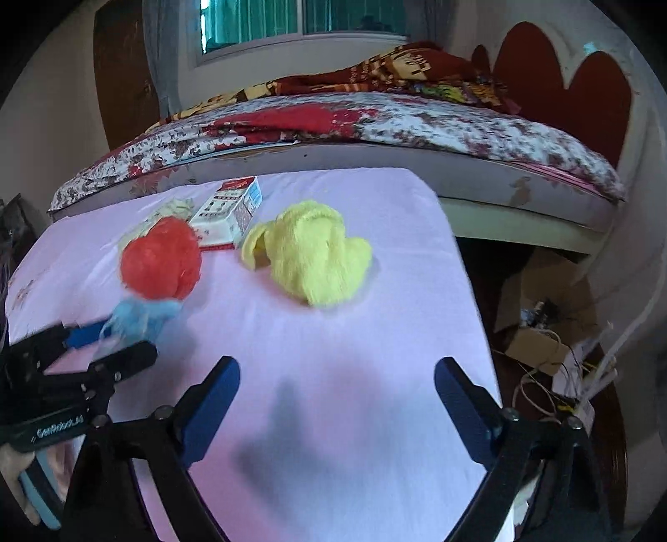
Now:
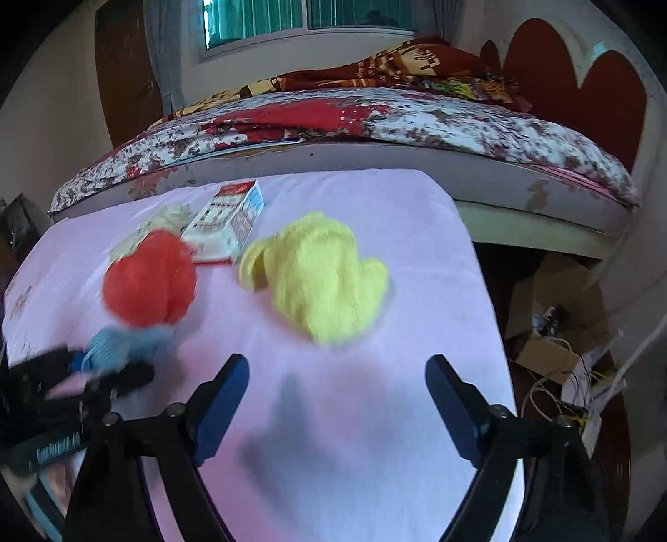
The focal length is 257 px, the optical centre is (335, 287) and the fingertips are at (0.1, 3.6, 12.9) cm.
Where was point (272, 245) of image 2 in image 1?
[271, 226]
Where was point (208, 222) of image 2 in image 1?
[213, 211]
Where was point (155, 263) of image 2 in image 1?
[167, 244]
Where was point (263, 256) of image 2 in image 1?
[263, 236]
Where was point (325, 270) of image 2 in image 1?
[317, 242]
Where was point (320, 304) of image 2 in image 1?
[313, 269]
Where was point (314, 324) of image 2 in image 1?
[308, 286]
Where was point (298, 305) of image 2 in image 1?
[294, 273]
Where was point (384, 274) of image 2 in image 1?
[368, 250]
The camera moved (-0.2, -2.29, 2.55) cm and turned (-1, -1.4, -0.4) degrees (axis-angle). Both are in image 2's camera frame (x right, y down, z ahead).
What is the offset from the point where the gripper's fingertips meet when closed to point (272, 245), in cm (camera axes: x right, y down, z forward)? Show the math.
Match in image 1: (271, 226)
Lens distortion: small
Corrected for the turn = (271, 226) rotated by (1, 1.4, 0.4) degrees = (278, 221)
Disparity in y = 221 - 245 = -24 px
Pixels from centre = 221 - 287 = -66 px
Depth = (focal length * move down - pixels from centre * move ahead) / disparity = (257 * (-2.29) - (-66) * 2.55) / (-24) = (-588.53 - (-168.3)) / (-24) = -420.23 / (-24) = 17.5 cm
Right of the camera: about -4.4 cm
Down from the camera: about -3.0 cm
From the fingertips = (right, down, depth) - fingertips = (-4.4, -3.0, 17.5) - (0.1, 3.6, 12.9) = (-4.5, -6.6, 4.6) cm
Would the fingertips close on that exact spot? no
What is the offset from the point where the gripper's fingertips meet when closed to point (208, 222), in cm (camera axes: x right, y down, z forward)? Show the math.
Match in image 1: (213, 211)
Lens distortion: too large to triangulate
Depth by eye: about 22.1 cm
Right of the camera: about -12.3 cm
Down from the camera: about -6.4 cm
From the fingertips = (right, down, depth) - fingertips = (-12.3, -6.4, 22.1) - (0.1, 3.6, 12.9) = (-12.4, -10.0, 9.2) cm
Would the fingertips close on that exact spot? no
